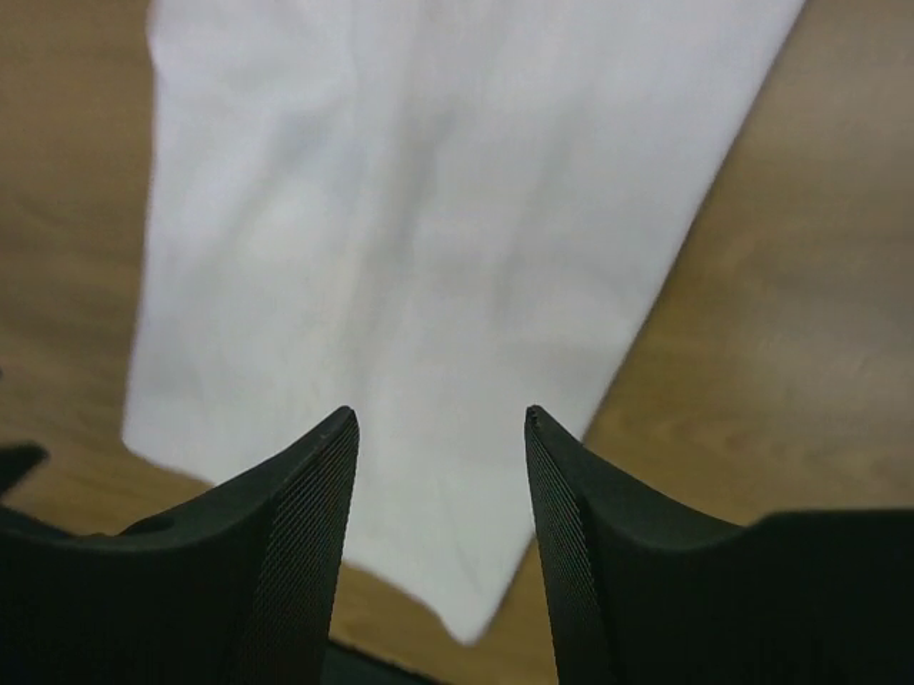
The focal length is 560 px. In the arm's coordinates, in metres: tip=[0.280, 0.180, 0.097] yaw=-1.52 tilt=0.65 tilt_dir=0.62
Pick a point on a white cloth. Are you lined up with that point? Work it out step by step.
White cloth: pixel (423, 206)
Spot straight below the gripper: (525, 329)
Offset right in the image ≈ -0.043 m
Offset up in the image ≈ 0.047 m
Image right, in the arm's axes = (cos(yaw), sin(yaw)) = (cos(-1.52), sin(-1.52)) = (0.051, -0.999)
Image up, in the arm's axes = (-sin(yaw), cos(yaw)) = (0.999, 0.051)
Move = offset right × image right + offset up × image up = -0.043 × (0.051, -0.999) + 0.047 × (0.999, 0.051) = (0.045, 0.045) m
Goal = tip + move = (0.280, 0.180) + (0.045, 0.045) = (0.325, 0.225) m
Distance to move = √(0.045² + 0.045²) = 0.064 m
Lined up (within 0.02 m)? 0.064 ≥ 0.02, so no
